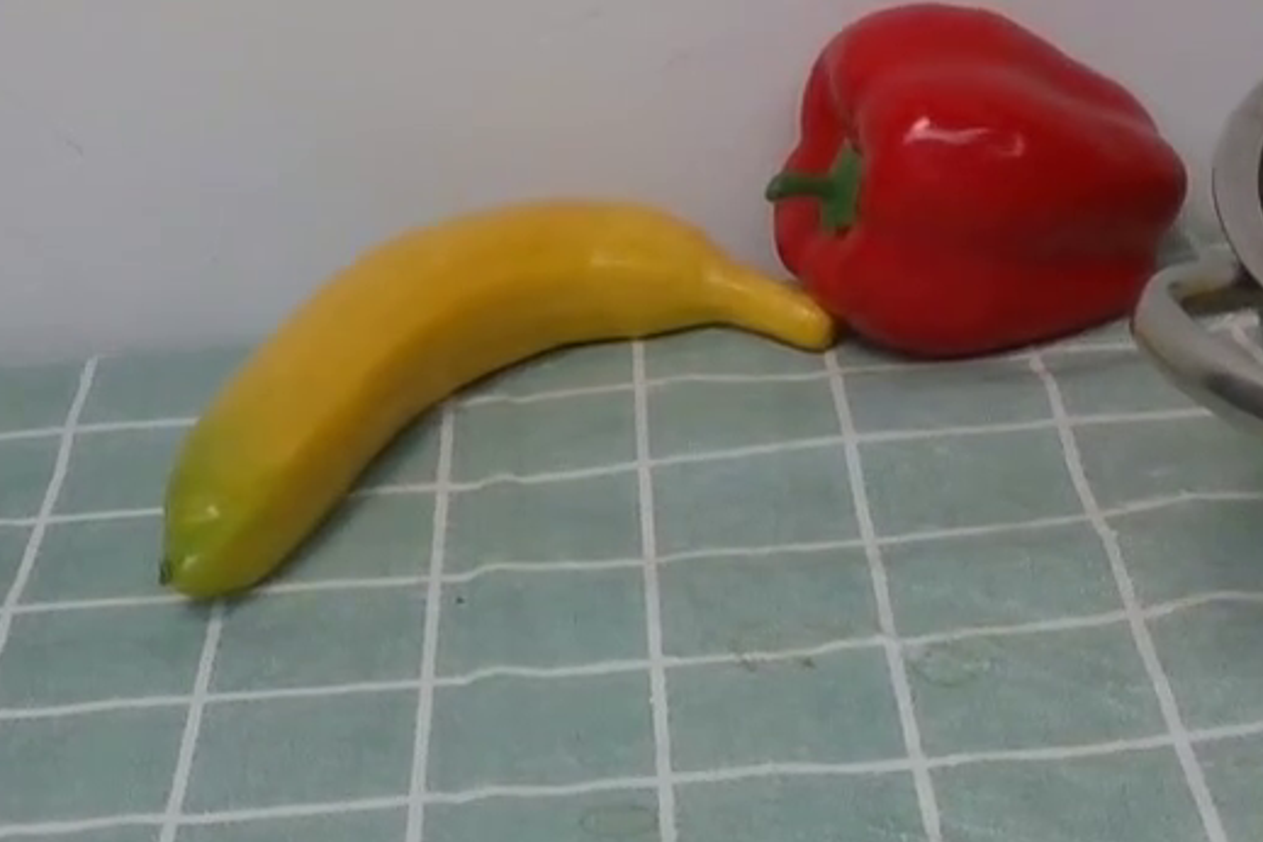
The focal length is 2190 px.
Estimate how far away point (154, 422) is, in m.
0.55
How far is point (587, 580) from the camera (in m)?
0.47
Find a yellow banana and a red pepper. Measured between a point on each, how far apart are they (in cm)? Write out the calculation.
Yellow banana: pixel (526, 278), depth: about 53.3 cm
Red pepper: pixel (981, 181), depth: about 49.4 cm
Offset in the image plane: about 10.3 cm
Depth offset = 53.3 - 49.4 = 3.9 cm
Straight-line distance = sqrt(offset in the image plane^2 + depth offset^2) = sqrt(10.3^2 + 3.9^2) = 11.0 cm
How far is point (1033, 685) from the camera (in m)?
0.42
